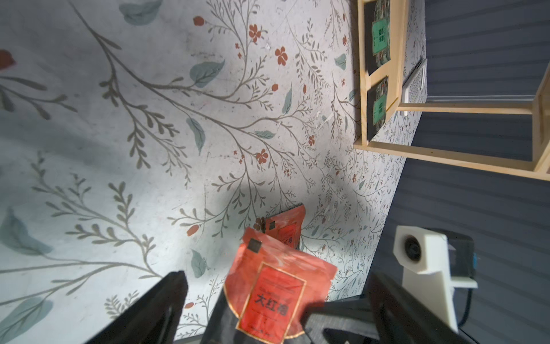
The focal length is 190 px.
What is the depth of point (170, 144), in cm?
13.9
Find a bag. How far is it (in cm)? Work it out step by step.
Location: (278, 280)
Edge pixels: (224, 285), (301, 316)
Apparent size = √((301 - 224)² + (316 - 285)²) = 83 px
Actual size ≈ 6.5 cm
Distance = focal length × actual size / apparent size = 190 × 6.5 / 83 = 14.9 cm
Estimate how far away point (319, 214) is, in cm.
32.0
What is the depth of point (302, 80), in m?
0.223
